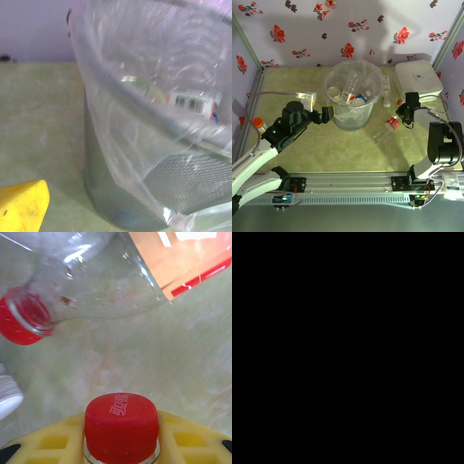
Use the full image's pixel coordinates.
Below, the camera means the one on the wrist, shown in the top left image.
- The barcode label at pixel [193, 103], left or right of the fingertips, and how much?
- 5.0 cm to the right
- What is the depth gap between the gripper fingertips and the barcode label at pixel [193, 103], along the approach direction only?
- 11.2 cm
